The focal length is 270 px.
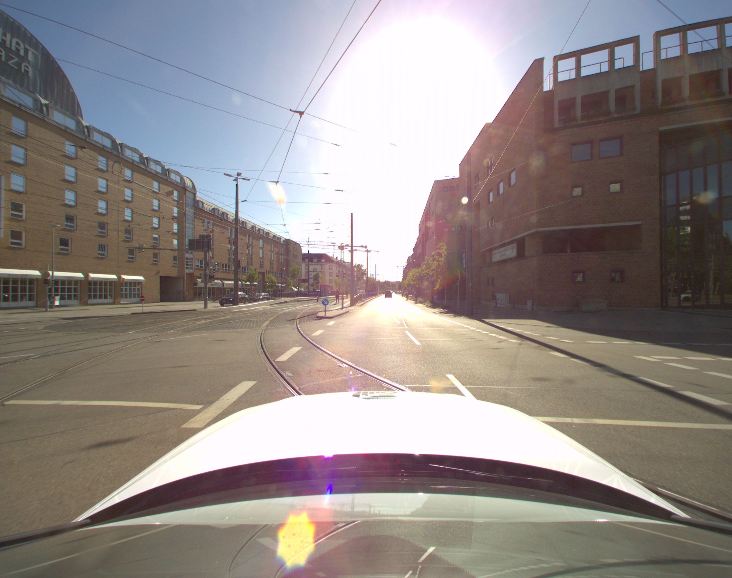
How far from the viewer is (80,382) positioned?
196 inches

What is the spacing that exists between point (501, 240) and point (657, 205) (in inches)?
446

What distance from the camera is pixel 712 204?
18.3 metres

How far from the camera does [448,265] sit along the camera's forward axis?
91.4 feet

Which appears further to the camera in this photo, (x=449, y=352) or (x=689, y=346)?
(x=689, y=346)

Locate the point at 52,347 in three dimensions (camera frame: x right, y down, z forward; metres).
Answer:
(-9.79, 1.82, 8.42)

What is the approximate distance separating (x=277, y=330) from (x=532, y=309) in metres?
20.3

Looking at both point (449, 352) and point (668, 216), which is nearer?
point (449, 352)

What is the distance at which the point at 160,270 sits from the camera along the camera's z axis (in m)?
43.5

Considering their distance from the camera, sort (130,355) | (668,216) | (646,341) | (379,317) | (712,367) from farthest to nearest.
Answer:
(668,216) > (379,317) > (646,341) > (130,355) > (712,367)

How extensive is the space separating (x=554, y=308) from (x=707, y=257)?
10.7m

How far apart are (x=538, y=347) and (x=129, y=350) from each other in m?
11.7

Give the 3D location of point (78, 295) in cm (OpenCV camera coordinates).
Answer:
(-3464, 89, 3241)

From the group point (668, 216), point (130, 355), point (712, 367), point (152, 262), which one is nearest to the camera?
point (712, 367)

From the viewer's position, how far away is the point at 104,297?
36470 mm

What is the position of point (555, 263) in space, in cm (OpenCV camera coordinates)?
(1453, -189, 2156)

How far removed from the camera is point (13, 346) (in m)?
8.63

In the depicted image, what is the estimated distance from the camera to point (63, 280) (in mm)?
30497

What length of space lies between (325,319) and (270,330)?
439 centimetres

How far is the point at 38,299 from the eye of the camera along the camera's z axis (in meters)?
28.7

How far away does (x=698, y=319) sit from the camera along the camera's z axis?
48.6 feet

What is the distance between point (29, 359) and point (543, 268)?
2703 cm

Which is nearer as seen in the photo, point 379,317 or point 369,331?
point 369,331
